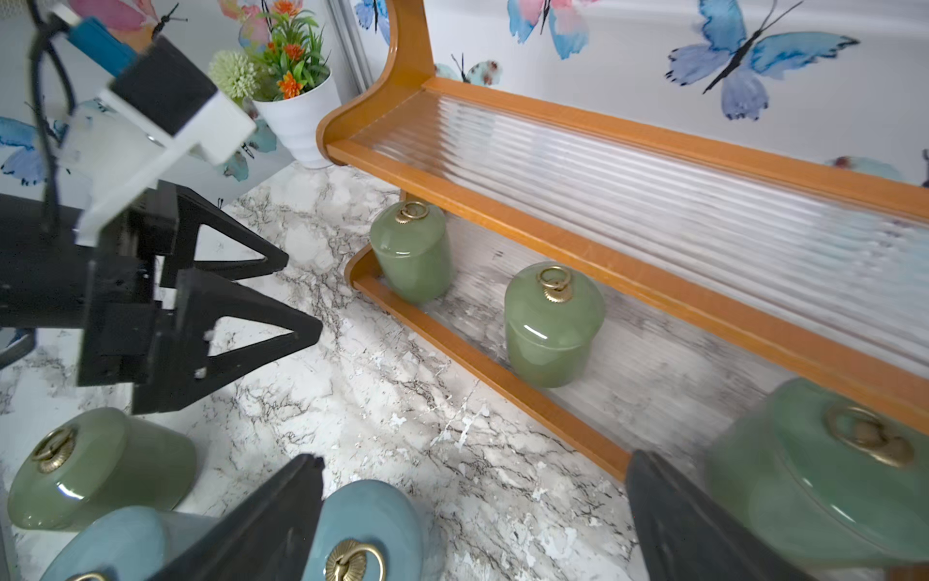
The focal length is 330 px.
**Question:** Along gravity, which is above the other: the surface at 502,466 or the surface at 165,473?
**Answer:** the surface at 165,473

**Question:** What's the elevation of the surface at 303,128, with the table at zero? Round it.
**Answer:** 0.07 meters

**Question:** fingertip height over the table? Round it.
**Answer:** 0.19 meters

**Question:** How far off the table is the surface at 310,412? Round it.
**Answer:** 0.00 meters

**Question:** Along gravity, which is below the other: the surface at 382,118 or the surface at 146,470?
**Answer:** the surface at 146,470

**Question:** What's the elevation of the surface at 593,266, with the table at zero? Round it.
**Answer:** 0.16 meters

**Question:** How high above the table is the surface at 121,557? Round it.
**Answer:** 0.09 meters

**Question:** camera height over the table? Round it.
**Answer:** 0.30 meters

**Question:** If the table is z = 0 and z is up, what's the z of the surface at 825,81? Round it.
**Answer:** 0.14 meters

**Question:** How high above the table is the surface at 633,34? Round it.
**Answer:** 0.15 meters

